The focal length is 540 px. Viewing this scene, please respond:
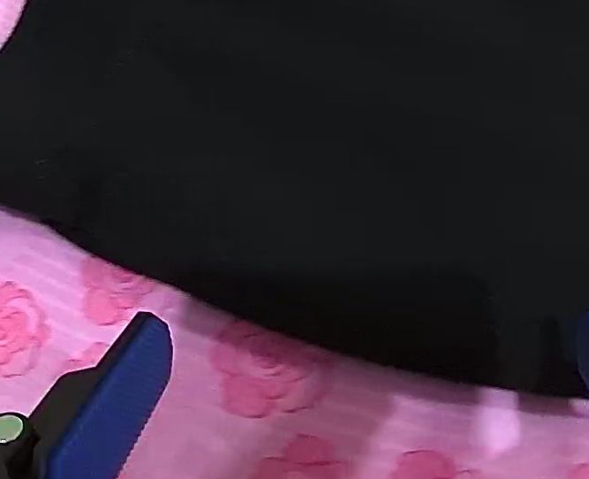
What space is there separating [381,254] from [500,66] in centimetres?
9.6

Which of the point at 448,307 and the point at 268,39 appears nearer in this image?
the point at 448,307

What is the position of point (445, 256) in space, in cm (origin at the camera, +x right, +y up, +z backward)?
(4.5, -0.6, -16.0)

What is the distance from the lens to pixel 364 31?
21.0cm

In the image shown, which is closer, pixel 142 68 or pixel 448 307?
pixel 448 307

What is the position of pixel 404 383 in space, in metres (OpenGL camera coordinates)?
(0.031, -0.042, -0.152)

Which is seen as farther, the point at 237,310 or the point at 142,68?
the point at 142,68

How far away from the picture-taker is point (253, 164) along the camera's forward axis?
0.600 feet

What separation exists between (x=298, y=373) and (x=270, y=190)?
2.33 inches

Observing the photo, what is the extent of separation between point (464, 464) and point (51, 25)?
24.2 centimetres

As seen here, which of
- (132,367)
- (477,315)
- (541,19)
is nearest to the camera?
(132,367)

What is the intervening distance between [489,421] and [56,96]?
0.197 meters

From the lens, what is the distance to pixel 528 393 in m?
0.145

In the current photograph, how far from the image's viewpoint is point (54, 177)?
18.4 cm

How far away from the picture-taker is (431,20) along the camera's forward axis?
210mm

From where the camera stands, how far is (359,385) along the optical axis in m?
0.153

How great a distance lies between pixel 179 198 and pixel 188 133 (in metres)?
0.028

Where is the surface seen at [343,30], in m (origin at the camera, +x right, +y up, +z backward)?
(0.019, 0.086, -0.212)

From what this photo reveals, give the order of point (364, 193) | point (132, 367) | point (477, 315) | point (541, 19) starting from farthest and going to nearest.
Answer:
point (541, 19), point (364, 193), point (477, 315), point (132, 367)

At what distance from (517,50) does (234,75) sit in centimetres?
11.6

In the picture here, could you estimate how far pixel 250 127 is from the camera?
0.627 feet

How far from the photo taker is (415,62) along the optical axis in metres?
0.200

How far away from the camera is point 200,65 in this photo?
20.7 centimetres
